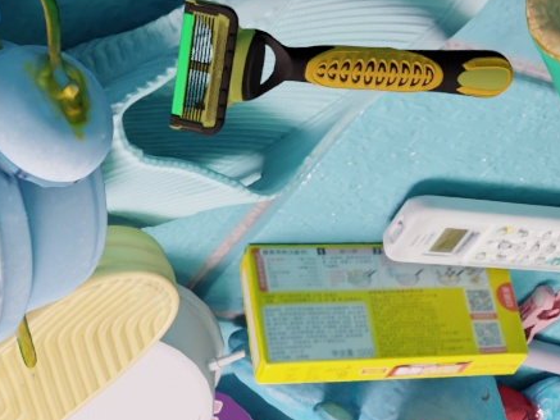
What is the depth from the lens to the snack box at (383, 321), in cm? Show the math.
Opposite edges: (245, 316), (518, 305)
True size across the line of sight ≈ 15.1 cm
Apparent size = √((518 - 245)² + (316 - 305)²) = 273 px
Focal length ≈ 1180 px
Distance = focal length · true size / apparent size = 1180 · 15.1 / 273 = 65.3 cm
